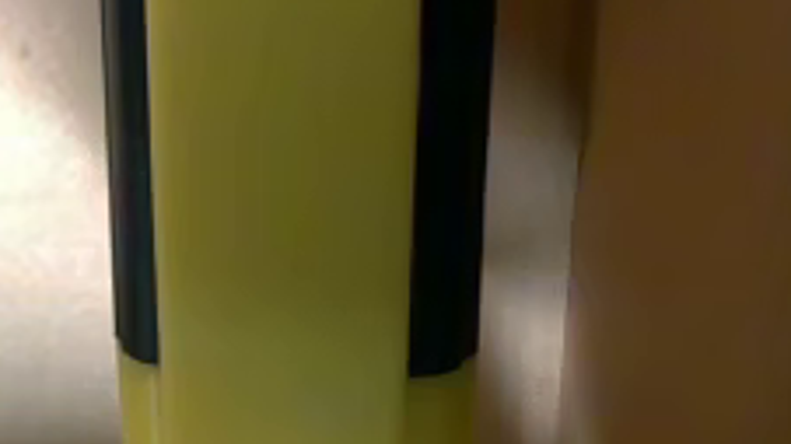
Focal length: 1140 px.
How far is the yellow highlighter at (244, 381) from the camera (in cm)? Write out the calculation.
Physical span ≈ 2.3 cm
Opposite edges: (120, 381), (474, 381)
Span in the image = 474 - 120 = 354 px
Distance from the camera = focal length × physical span / span in the image = 1140 × 2.3 / 354 = 7.4 cm
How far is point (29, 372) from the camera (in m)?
0.14
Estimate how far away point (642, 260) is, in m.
0.11
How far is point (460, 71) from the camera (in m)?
0.07
